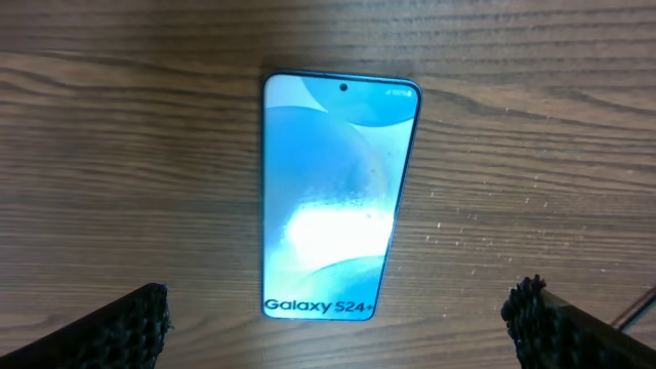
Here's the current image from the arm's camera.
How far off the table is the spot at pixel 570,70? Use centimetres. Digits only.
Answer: 0.0
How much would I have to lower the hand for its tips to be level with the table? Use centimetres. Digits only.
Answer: 9.4
